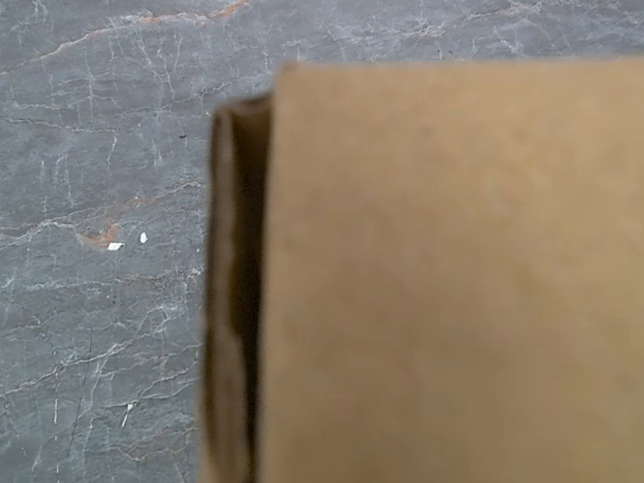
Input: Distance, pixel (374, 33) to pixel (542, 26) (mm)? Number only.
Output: 106
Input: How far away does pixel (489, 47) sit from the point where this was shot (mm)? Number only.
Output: 302
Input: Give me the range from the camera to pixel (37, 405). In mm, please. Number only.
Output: 197
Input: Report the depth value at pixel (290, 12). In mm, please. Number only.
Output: 308
